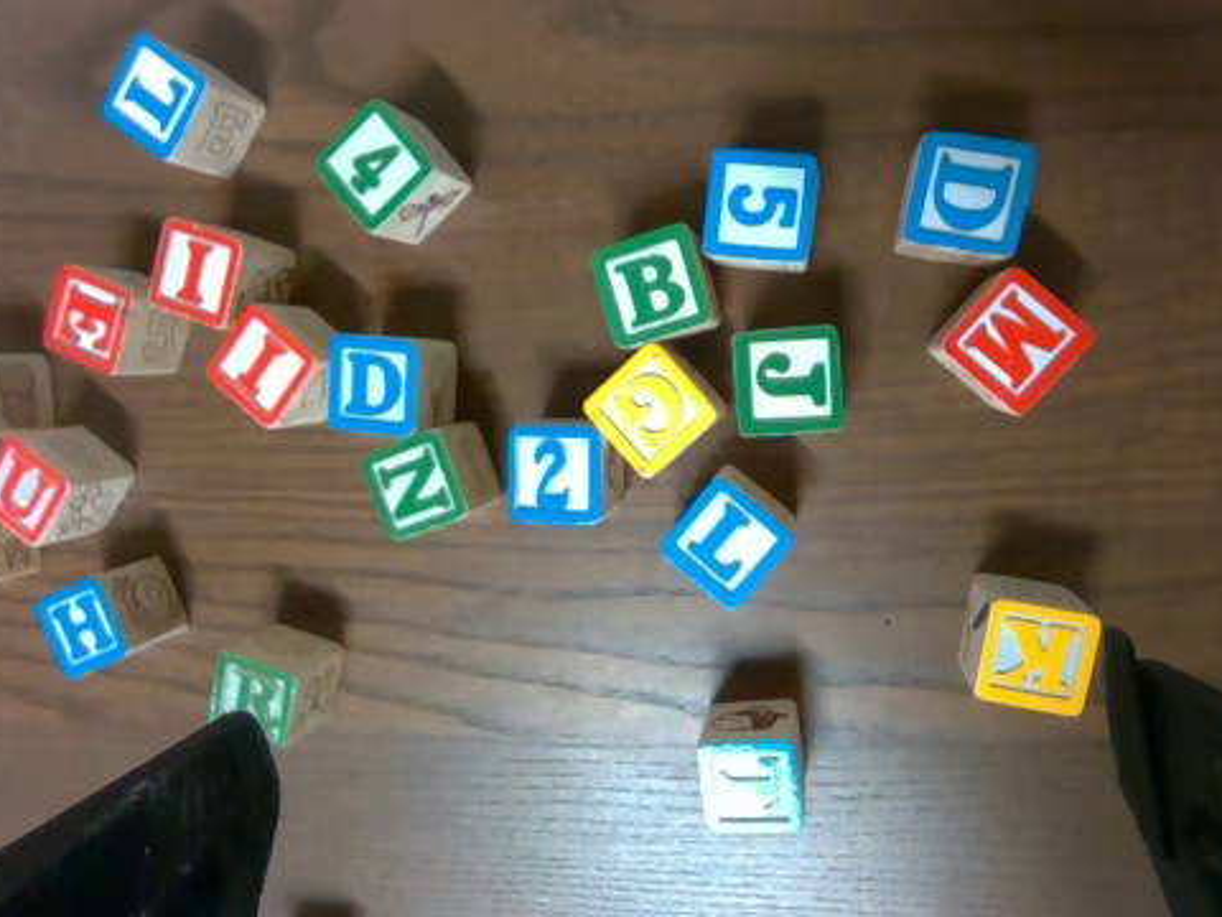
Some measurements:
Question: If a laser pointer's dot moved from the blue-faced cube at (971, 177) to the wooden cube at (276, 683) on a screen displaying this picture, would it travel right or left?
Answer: Left.

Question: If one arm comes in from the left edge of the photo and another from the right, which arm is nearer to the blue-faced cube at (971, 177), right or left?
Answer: Right.

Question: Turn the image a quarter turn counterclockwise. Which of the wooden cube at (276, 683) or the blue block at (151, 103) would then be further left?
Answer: The blue block.

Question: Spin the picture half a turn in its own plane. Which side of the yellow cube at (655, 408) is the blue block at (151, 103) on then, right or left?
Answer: Right.

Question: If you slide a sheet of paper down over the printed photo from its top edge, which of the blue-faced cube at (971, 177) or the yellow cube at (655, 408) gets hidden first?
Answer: The blue-faced cube.

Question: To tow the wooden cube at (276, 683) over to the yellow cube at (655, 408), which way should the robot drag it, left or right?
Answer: Right.

